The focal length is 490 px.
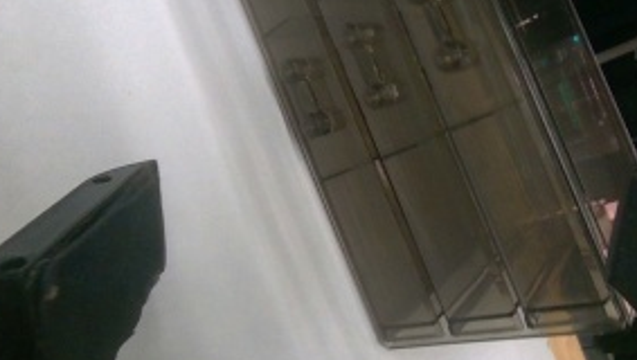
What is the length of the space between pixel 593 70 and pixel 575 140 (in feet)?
0.124

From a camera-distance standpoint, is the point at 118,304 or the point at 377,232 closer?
the point at 118,304

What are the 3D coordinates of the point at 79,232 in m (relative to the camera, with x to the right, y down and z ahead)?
(-0.032, 0.007, 0.068)

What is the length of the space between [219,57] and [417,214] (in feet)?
0.346

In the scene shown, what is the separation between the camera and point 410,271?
0.206m

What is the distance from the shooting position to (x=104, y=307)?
2.87 inches

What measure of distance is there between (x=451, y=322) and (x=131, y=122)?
145 mm

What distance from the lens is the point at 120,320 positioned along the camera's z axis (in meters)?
0.078

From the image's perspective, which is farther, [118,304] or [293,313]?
[293,313]

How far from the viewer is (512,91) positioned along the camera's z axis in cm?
16.2

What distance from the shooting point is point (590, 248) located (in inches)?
6.27

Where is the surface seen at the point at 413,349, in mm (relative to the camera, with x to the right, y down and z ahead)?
(46, 82, 240)

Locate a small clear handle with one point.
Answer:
(372, 64)

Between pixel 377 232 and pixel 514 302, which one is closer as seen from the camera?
pixel 514 302

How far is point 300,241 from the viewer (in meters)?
0.210

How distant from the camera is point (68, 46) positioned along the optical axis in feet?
0.533

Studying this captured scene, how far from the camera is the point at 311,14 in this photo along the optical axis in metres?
0.203
